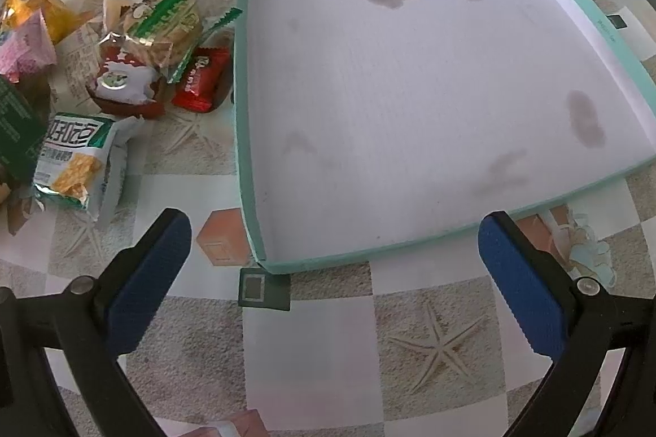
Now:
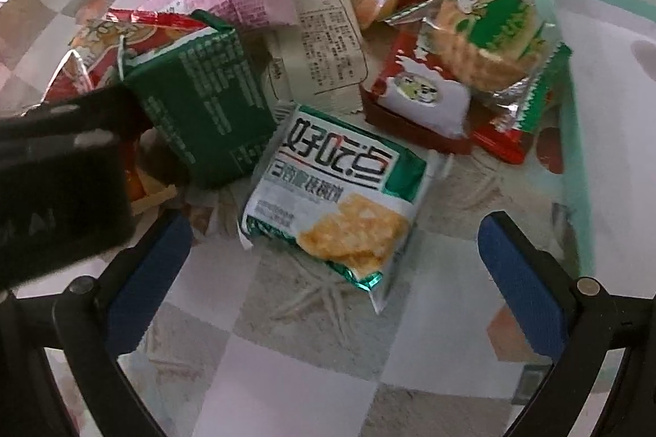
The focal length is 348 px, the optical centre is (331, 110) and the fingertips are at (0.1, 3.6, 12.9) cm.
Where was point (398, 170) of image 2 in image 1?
[99, 131]
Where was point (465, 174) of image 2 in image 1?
[169, 129]
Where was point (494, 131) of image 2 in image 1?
[185, 92]
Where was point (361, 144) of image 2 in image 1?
[83, 123]
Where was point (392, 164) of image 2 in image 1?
[96, 130]
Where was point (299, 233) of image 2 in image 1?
[51, 184]
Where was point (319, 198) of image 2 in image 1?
[61, 162]
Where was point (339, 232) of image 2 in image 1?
[67, 177]
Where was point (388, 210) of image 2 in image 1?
[88, 156]
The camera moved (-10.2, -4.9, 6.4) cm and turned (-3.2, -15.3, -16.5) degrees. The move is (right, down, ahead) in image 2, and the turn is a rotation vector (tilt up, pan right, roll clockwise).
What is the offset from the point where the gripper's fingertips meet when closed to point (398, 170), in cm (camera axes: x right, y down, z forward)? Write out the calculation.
Match in image 1: (99, 131)
Lens distortion: too large to triangulate
Estimated depth ~ 12.1 cm
Right of the camera = (x - centre x) * depth / focal length = (398 - 331) * 12.1 / 348 = 2.3 cm
Down from the camera = (y - centre y) * depth / focal length = (170 - 110) * 12.1 / 348 = 2.1 cm
Offset = (right, down, depth) - fingertips = (2.3, 2.1, 12.1) - (0.1, 3.6, 12.9) = (2.2, -1.5, -0.8) cm
Between the fingers? maybe
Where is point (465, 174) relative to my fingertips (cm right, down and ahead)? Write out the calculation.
Match in image 1: (169, 129)
Lens distortion: too large to triangulate
Estimated depth ~ 14.8 cm
Right of the camera ~ 6.1 cm
Down from the camera ~ 2.9 cm
Offset = (right, down, depth) - fingertips = (6.1, 2.9, 14.8) - (0.1, 3.6, 12.9) = (6.0, -0.7, 1.9) cm
Between the fingers? no
